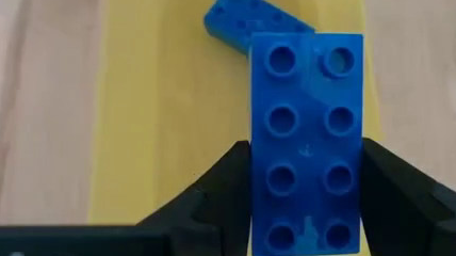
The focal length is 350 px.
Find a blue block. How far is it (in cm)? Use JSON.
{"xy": [307, 137], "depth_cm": 9.2}
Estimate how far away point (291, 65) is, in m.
0.094
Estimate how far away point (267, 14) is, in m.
0.208
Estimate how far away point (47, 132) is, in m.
0.211
